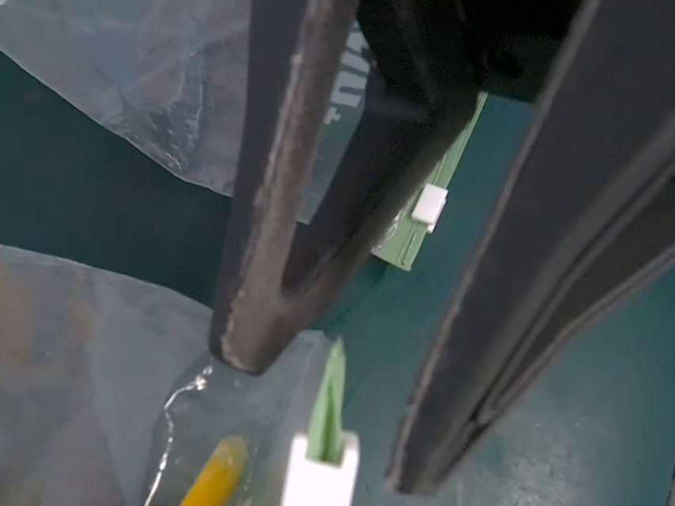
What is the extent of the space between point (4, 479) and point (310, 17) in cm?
15.8

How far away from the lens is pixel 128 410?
6.57 inches

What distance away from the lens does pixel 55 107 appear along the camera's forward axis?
0.205m

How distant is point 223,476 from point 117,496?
0.036m

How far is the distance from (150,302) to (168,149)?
0.191 ft

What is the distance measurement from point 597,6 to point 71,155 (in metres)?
0.190

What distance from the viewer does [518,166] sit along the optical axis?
66mm

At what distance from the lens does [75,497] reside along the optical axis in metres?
0.155

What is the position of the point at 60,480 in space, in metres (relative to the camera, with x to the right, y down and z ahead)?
(-0.086, 0.066, 0.156)

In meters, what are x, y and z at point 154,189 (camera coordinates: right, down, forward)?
(-0.070, -0.022, 0.200)

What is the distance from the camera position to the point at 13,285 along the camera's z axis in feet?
0.574

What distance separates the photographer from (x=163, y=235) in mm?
193

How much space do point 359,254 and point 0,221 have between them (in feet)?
0.470

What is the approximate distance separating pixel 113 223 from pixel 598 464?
19.1cm

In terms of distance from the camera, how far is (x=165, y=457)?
0.163 m

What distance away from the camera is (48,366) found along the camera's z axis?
16.8cm

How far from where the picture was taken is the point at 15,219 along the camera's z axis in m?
0.184

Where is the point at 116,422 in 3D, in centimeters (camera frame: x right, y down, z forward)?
(-7.1, 5.1, 16.5)
